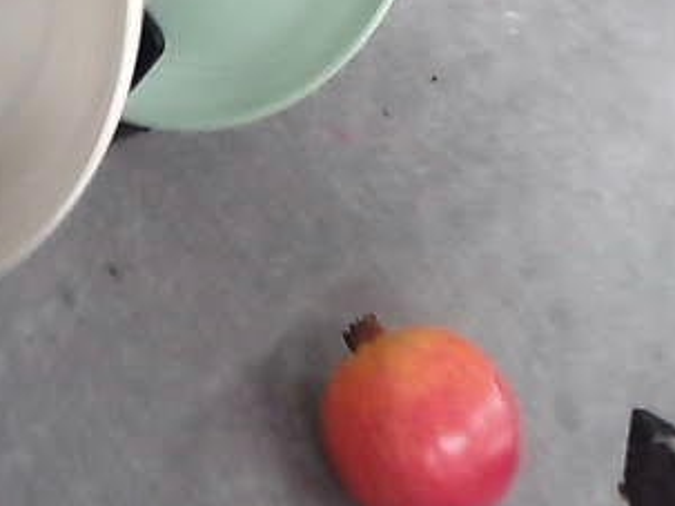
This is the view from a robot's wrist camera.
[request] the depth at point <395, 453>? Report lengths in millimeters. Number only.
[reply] 390
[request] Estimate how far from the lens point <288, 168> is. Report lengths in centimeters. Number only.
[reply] 49.9
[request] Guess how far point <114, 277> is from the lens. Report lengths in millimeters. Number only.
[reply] 419
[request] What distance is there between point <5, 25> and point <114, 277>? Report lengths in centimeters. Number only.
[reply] 14.0
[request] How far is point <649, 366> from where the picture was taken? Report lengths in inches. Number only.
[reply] 23.1
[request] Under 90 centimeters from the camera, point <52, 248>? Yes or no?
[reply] Yes
